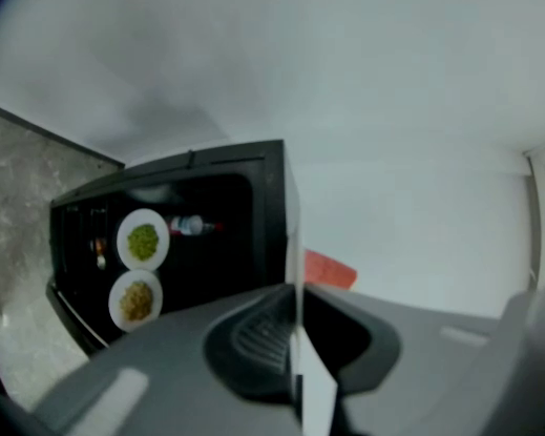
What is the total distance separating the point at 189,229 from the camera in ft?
1.528

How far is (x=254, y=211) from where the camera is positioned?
15.5cm

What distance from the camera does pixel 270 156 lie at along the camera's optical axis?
0.500 ft

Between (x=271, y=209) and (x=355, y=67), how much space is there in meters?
0.406

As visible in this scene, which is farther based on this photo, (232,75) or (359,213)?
(359,213)

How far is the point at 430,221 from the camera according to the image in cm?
44.3

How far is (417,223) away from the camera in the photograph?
1.498ft

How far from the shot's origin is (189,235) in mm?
514

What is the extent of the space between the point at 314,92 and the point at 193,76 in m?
0.324

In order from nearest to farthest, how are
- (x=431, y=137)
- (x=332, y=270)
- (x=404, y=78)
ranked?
(x=332, y=270), (x=404, y=78), (x=431, y=137)

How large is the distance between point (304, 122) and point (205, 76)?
342mm

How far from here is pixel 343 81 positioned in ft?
0.967

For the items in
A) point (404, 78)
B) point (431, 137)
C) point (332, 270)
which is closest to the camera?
point (332, 270)

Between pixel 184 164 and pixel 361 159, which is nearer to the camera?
pixel 184 164

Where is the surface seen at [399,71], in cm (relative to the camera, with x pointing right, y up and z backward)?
(29.9, 35.8, -21.6)

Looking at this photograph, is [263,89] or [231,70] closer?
[231,70]

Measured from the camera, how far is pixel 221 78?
0.312 m

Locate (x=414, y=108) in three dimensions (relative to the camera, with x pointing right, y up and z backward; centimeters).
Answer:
(44.7, 35.1, -31.7)

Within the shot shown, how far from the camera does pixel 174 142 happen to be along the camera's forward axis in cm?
59.5

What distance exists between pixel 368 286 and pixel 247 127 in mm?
735

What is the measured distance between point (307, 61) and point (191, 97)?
33.3 cm

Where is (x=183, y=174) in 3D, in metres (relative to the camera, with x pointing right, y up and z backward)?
(-0.107, 0.049, -0.175)

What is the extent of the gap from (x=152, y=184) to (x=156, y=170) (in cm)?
1.9
